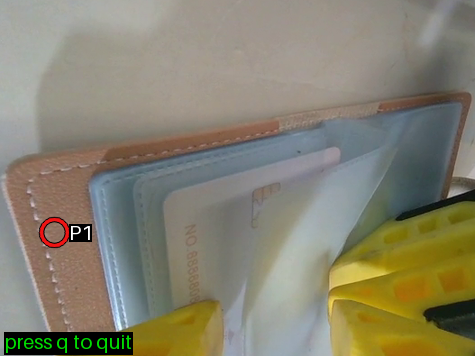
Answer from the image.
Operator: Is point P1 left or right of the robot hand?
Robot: The answer is left.
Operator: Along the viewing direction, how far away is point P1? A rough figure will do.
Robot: Estimated at 3 inches.
